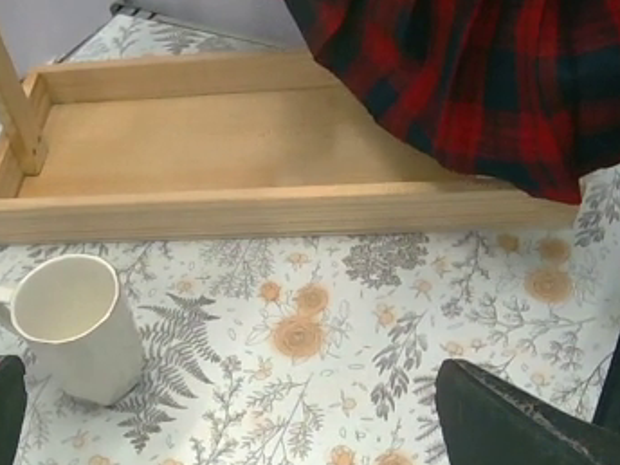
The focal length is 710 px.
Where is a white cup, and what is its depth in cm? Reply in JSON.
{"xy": [67, 309], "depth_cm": 54.9}
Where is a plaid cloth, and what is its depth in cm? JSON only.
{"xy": [505, 2], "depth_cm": 49.3}
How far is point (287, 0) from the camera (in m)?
0.63
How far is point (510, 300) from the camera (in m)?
0.60
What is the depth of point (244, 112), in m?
0.79
